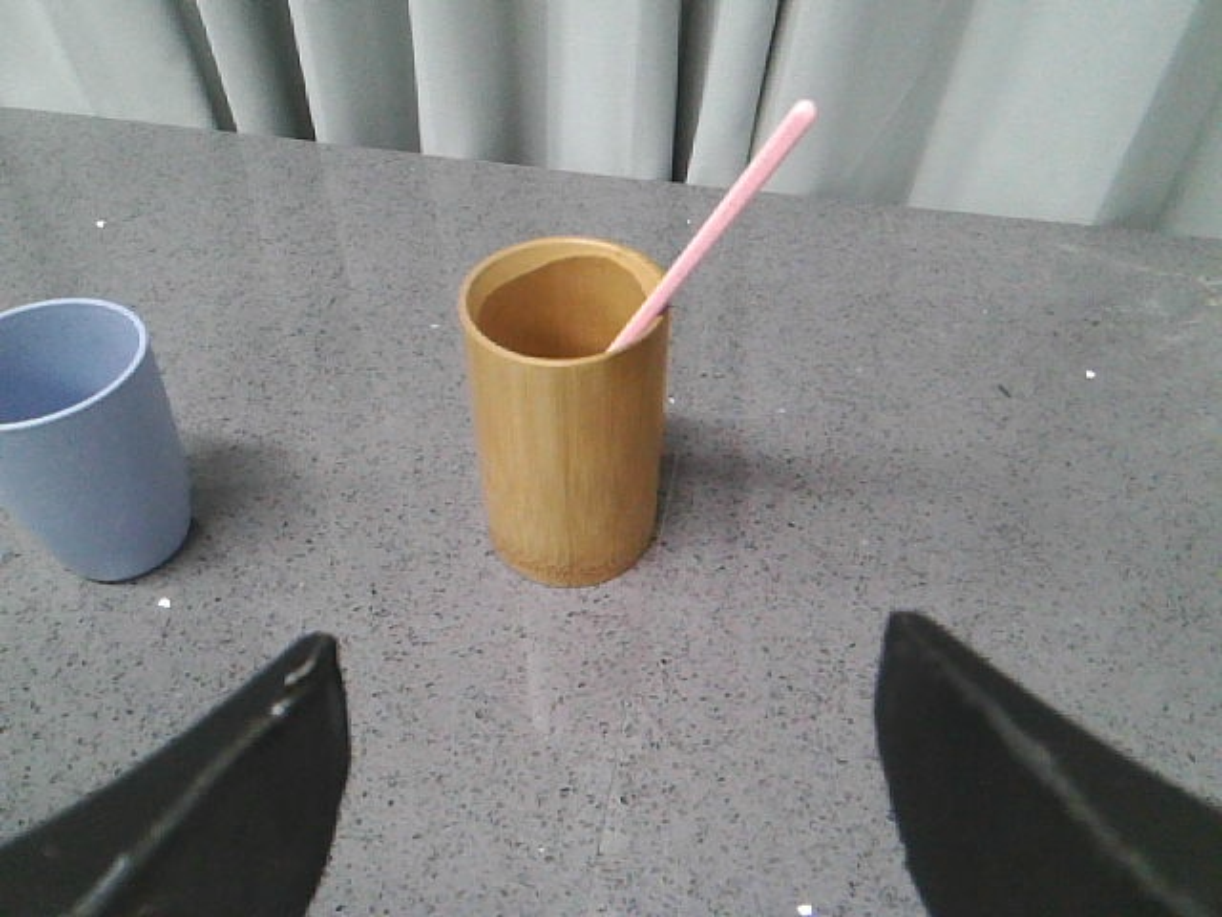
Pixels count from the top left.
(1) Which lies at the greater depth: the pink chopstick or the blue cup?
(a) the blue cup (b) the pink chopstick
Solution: (a) the blue cup
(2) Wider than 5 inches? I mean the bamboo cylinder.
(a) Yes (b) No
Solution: (b) No
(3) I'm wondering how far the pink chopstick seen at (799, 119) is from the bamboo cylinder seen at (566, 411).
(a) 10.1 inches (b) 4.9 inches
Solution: (b) 4.9 inches
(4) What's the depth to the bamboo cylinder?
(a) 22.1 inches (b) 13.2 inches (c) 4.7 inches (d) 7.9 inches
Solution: (b) 13.2 inches
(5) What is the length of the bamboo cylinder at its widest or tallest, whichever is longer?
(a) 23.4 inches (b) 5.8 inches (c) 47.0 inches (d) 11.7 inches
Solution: (b) 5.8 inches
